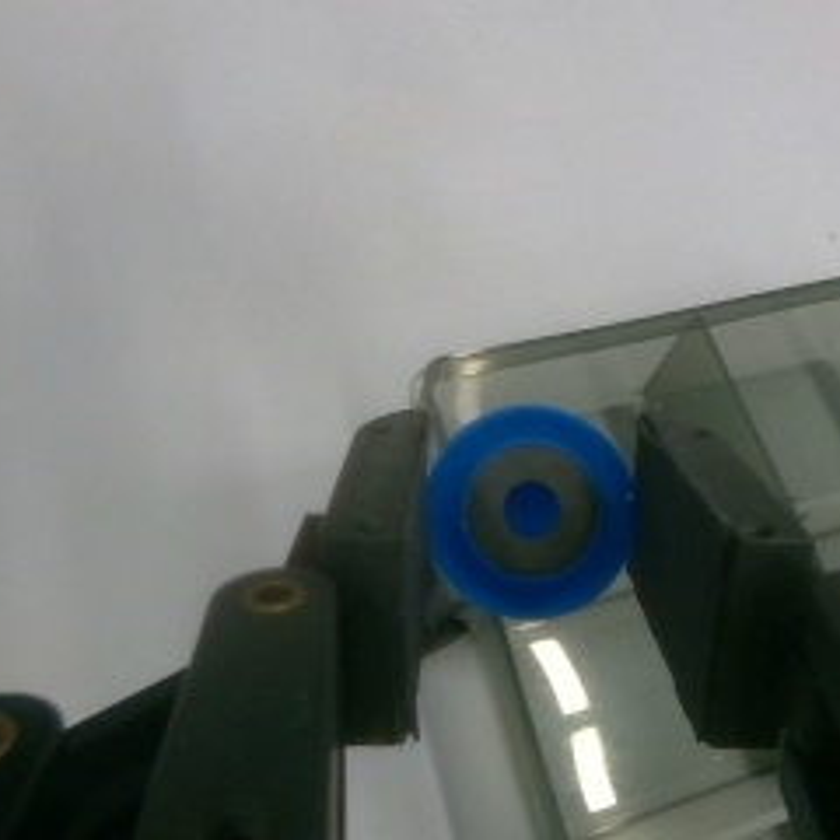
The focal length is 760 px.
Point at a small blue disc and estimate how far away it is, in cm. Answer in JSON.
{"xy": [509, 593], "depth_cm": 8.6}
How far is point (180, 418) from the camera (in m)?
0.186
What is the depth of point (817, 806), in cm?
6.3
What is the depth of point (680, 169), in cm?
24.6
